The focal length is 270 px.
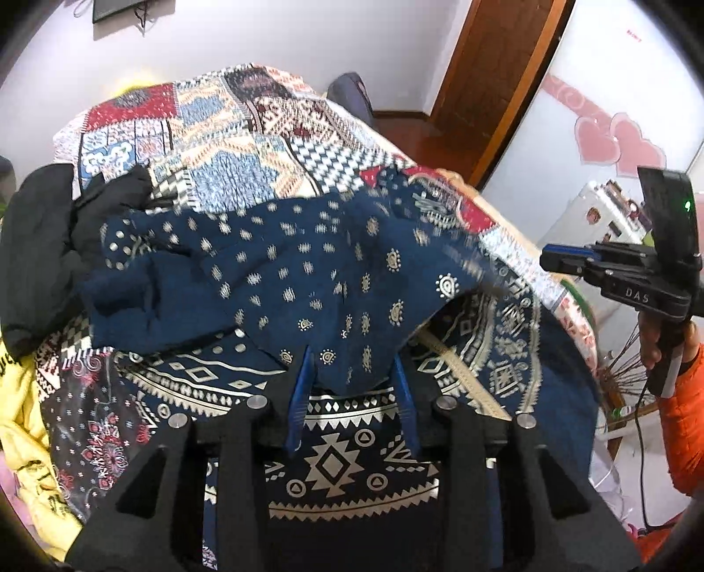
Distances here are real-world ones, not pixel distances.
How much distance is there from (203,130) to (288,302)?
46.6 centimetres

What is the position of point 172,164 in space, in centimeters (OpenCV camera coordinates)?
(-26.7, -17.7, 30.7)

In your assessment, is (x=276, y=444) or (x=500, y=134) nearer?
(x=276, y=444)

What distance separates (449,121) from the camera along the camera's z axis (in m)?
1.75

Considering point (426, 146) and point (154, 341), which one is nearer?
point (154, 341)

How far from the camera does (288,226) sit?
0.26 metres

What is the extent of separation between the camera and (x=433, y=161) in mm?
1560

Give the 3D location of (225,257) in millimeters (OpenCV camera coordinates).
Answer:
(-112, -23, 220)

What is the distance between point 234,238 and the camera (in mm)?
231

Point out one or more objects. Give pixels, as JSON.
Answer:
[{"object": "patchwork bed", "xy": [247, 132]}, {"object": "yellow garment", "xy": [22, 423]}]

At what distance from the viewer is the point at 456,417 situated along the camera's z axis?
0.228 feet

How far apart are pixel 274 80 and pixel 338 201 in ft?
1.83

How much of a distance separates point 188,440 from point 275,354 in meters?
0.12

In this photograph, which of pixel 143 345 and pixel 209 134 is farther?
pixel 209 134

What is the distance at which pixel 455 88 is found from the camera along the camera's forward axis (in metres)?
1.55

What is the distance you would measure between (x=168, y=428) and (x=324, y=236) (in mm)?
224

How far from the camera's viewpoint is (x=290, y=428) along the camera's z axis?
0.07 meters

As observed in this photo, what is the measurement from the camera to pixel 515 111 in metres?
0.82
